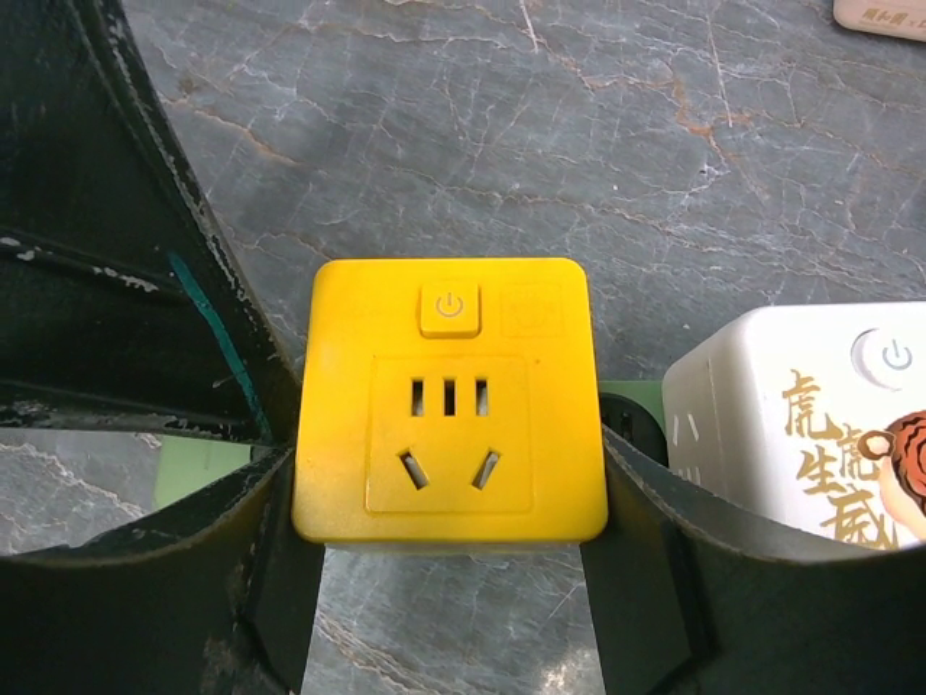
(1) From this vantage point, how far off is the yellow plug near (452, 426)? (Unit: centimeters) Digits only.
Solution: 10.7
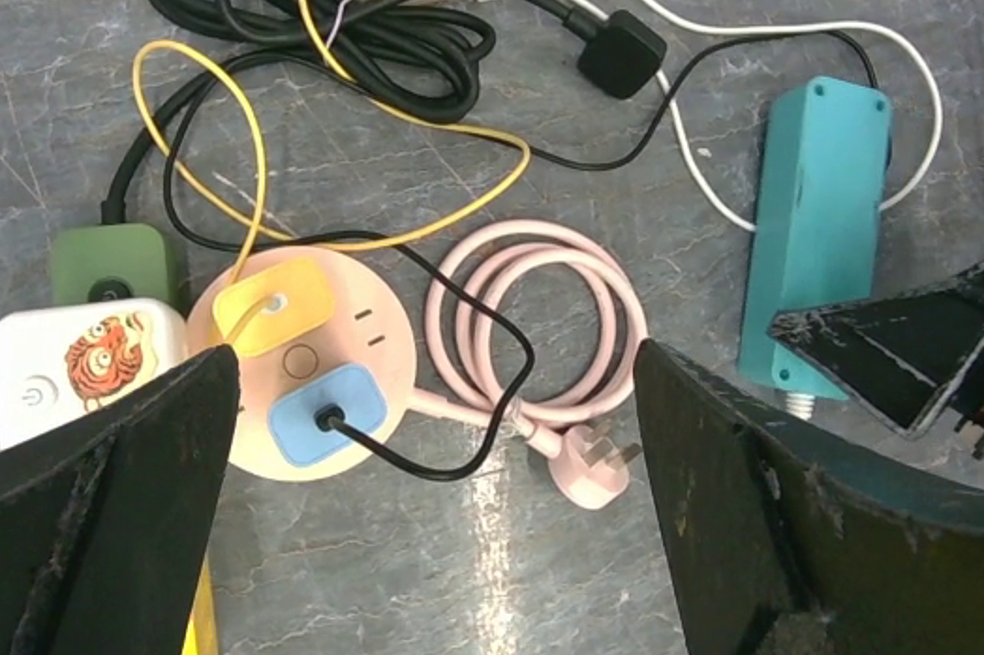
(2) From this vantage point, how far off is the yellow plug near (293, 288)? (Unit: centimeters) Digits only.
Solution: 27.5
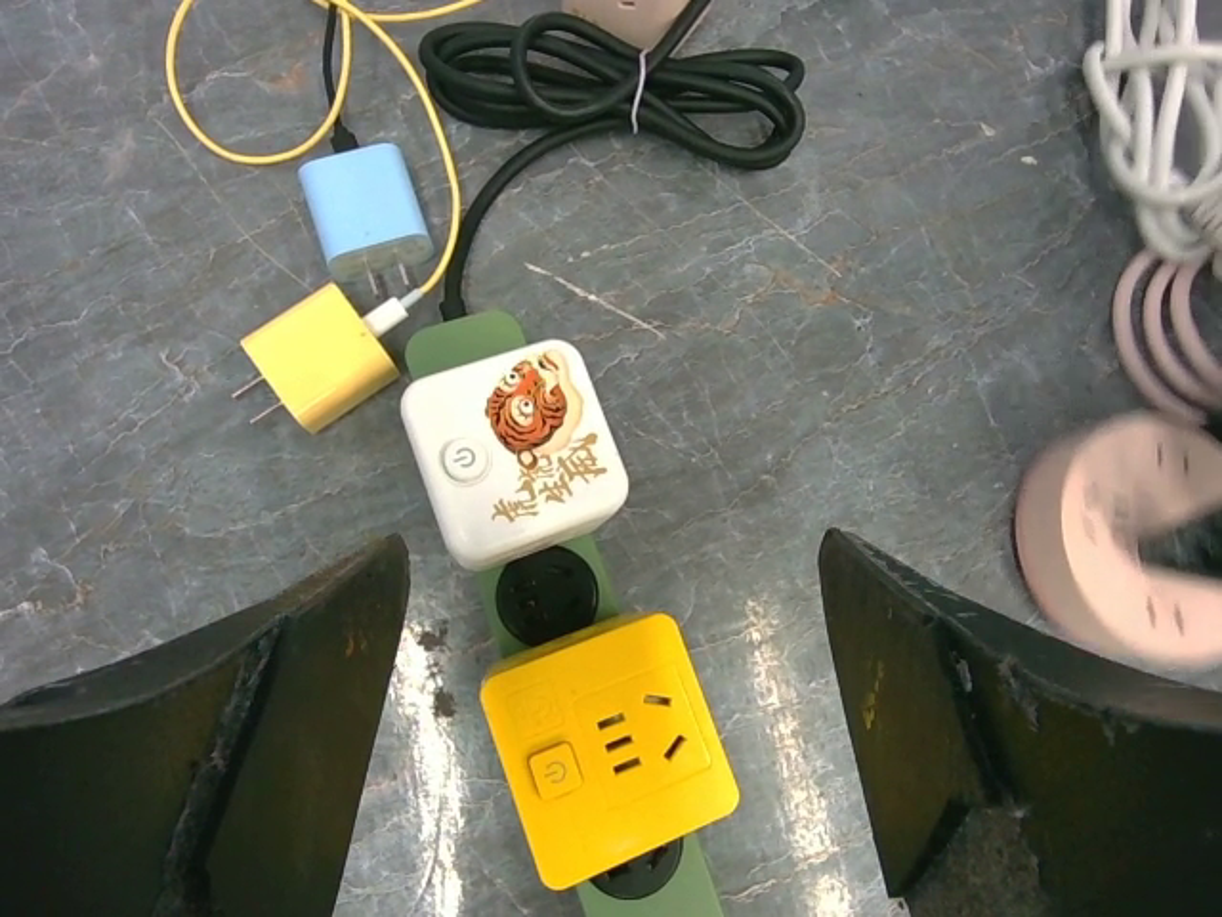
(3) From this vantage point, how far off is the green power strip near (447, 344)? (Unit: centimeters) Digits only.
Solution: 28.5
